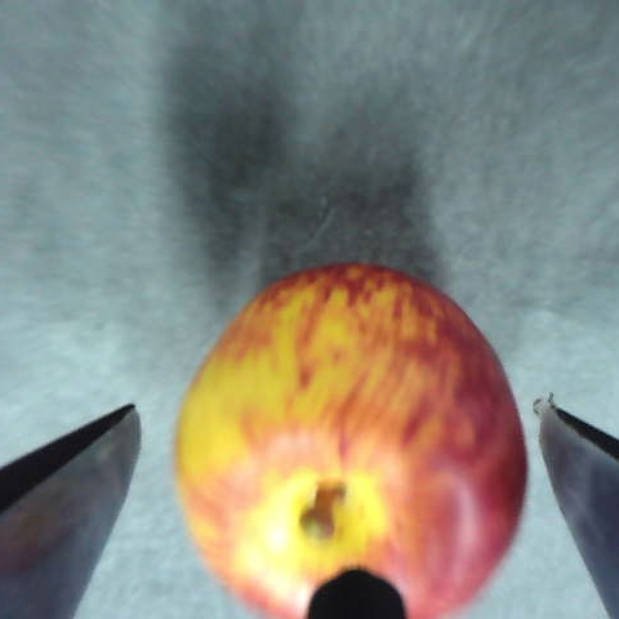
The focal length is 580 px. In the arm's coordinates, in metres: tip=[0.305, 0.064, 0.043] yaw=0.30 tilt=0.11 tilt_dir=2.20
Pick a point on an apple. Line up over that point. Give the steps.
Apple: at (351, 432)
Spot straight below the gripper: (347, 419)
Error right in the image ≈ 0.002 m
Error up in the image ≈ 0.016 m (as if seen from straight overhead; perspective puts the point's pixel below the landing spot)
Image right, in the arm's axes = (cos(yaw), sin(yaw)) = (cos(0.30), sin(0.30)) = (0.955, 0.296)
Image up, in the arm's axes = (-sin(yaw), cos(yaw)) = (-0.296, 0.955)
Move = error right × image right + error up × image up = 0.002 × (0.955, 0.296) + 0.016 × (-0.296, 0.955) = (-0.003, 0.016) m
Goal = tip + move = (0.305, 0.064) + (-0.003, 0.016) = (0.302, 0.080) m
Distance to move = √((-0.003)² + 0.016²) = 0.016 m
Lined up before moving (within 0.02 m)? 0.016 < 0.02, so yes
